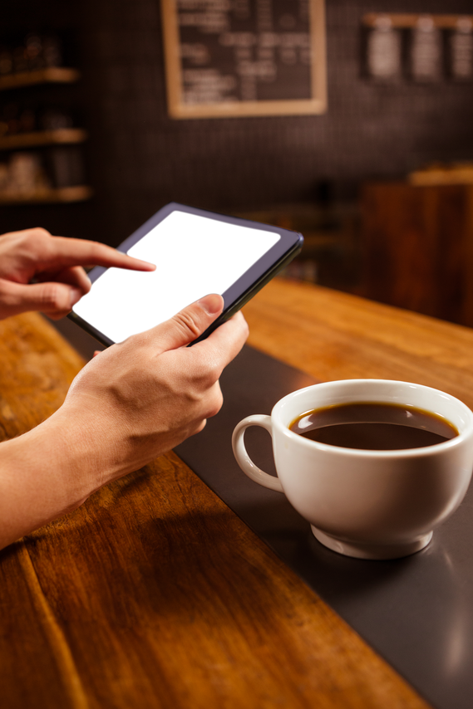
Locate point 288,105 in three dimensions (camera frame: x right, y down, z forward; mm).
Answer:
(371, -1803, 4625)

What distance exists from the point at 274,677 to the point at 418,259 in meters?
2.62

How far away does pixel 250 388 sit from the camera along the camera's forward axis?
0.75 meters

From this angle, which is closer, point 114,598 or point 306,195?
point 114,598

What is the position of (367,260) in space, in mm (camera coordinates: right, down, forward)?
(609, -442, 3032)

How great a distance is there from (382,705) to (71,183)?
4150mm

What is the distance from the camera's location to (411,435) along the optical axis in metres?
0.45

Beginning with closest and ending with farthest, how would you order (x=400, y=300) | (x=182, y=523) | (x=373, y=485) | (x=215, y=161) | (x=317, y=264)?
(x=373, y=485) < (x=182, y=523) < (x=400, y=300) < (x=317, y=264) < (x=215, y=161)

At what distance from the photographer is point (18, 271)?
692mm

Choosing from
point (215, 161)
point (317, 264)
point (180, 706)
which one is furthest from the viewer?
point (215, 161)

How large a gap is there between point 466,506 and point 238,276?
0.27 m

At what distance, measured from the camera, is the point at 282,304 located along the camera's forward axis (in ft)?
3.90

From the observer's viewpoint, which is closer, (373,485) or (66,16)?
(373,485)

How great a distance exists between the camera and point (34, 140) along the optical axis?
3.99 metres

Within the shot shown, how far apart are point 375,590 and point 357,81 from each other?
16.7 ft

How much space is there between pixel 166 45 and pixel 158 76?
20cm

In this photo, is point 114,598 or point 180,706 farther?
point 114,598

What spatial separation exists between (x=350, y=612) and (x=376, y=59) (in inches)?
206

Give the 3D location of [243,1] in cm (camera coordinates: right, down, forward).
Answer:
(5, -240, 433)

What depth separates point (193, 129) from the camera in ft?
14.4

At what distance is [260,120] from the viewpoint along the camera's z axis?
15.0ft

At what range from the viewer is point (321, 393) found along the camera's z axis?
484 millimetres

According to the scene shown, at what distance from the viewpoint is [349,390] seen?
494 mm
